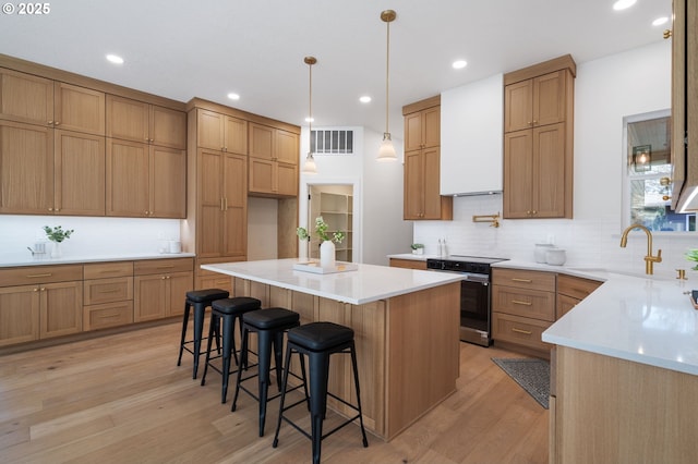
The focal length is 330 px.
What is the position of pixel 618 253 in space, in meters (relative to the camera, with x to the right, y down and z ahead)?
(2.66, 0.21, 3.28)

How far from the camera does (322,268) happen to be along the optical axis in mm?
2619

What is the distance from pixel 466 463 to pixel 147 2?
12.6 ft

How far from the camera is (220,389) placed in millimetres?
2619

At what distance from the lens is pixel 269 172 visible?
5.36 metres

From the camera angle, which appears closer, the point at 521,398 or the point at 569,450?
the point at 569,450

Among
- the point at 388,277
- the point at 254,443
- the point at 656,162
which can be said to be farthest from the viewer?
the point at 656,162

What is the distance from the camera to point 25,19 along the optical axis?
2799mm

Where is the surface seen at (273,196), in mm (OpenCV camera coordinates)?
(-1307, -611, 5742)

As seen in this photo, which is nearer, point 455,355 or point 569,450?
point 569,450

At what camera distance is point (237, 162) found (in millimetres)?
4945

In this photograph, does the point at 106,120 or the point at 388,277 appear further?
the point at 106,120

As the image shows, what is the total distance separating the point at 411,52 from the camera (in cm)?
330

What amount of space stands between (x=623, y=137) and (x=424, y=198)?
2120mm

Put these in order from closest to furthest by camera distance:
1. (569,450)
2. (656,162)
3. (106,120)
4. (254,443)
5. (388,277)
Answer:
(569,450) < (254,443) < (388,277) < (656,162) < (106,120)

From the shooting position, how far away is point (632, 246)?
3.21 metres

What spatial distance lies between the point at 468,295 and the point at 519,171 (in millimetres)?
1472

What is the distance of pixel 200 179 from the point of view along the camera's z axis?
4.55 meters

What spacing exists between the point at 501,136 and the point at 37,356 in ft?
17.5

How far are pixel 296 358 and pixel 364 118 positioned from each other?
3.87 m

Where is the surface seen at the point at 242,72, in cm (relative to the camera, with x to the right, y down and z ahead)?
(-121, -181, 378)

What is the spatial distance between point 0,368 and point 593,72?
636cm

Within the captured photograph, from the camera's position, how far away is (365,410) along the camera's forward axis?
2.11m
